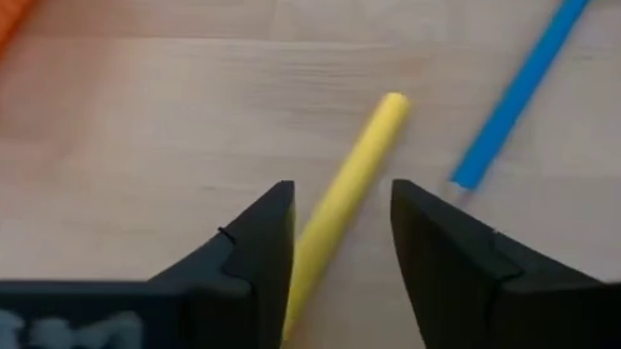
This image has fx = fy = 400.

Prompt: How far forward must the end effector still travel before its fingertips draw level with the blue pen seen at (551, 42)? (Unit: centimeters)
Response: 5.3cm.

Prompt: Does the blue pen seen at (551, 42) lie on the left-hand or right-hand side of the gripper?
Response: Right.

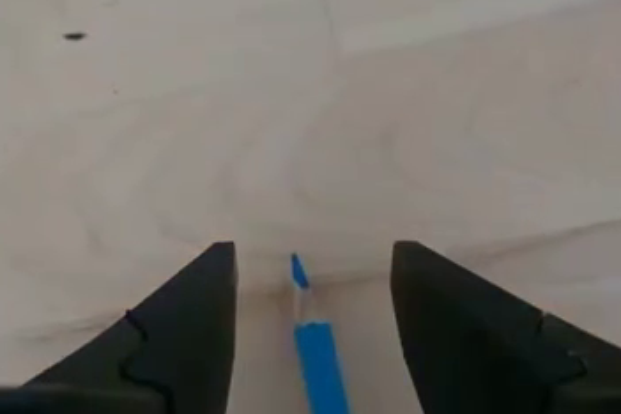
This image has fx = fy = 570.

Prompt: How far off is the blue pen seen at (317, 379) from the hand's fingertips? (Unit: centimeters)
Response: 2.6cm.

